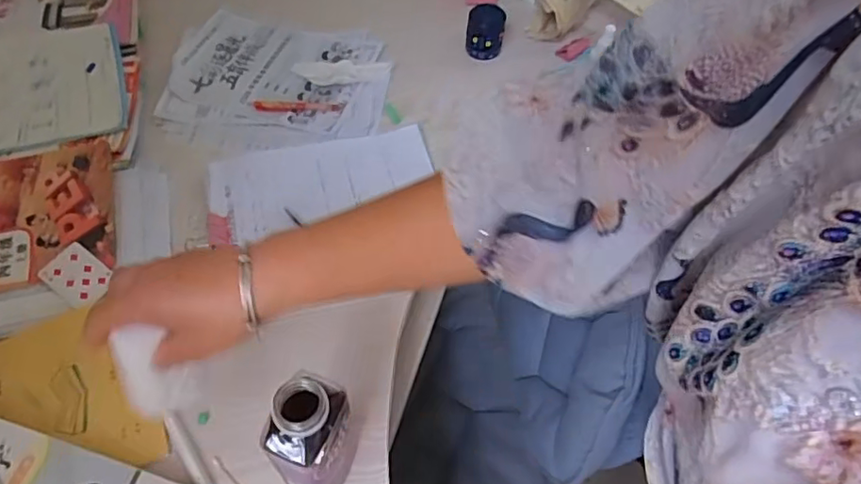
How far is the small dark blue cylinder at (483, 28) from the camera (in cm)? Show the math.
Edges: (488, 3), (482, 60)
True span: about 9.0 cm
Span in the image = sqrt((488 - 482)^2 + (60 - 3)^2) = 57 px
Focal length: about 580 px
Distance = focal length * true span / span in the image = 580 * 9.0 / 57 = 91.6 cm
